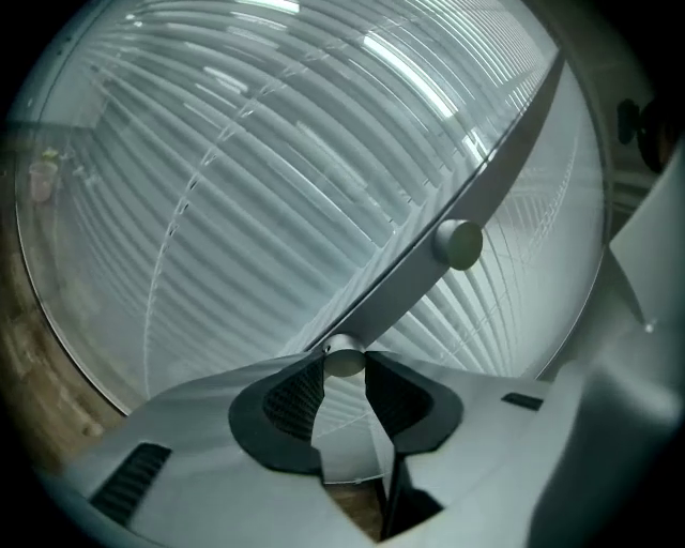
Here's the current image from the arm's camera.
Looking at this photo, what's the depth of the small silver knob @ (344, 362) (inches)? Depth: 4.3 inches.
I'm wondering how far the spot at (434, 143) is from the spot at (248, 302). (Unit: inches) Somewhere around 8.8 inches.
